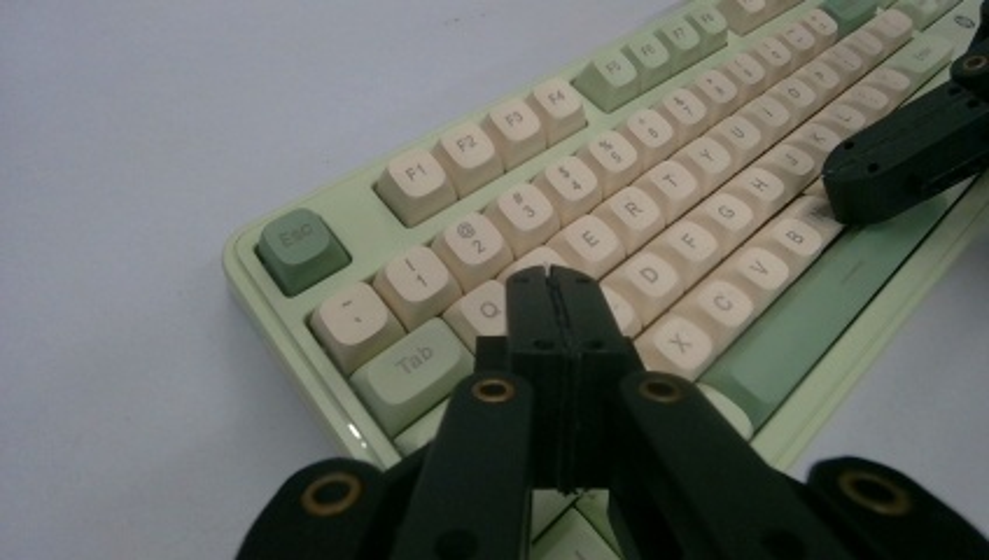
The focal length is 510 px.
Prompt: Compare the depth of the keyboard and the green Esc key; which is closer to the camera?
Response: the green Esc key

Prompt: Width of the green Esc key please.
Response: approx. 0.018 meters

